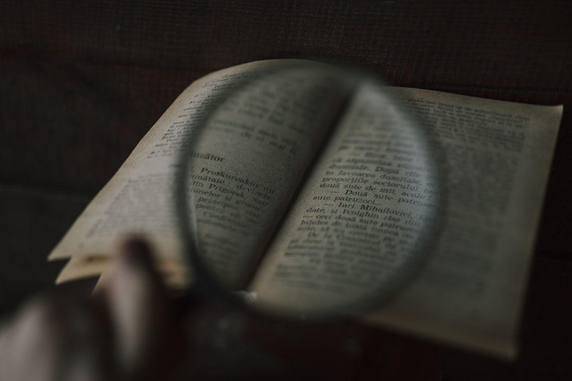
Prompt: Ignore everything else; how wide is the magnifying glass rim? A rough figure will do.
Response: approximately 90 millimeters

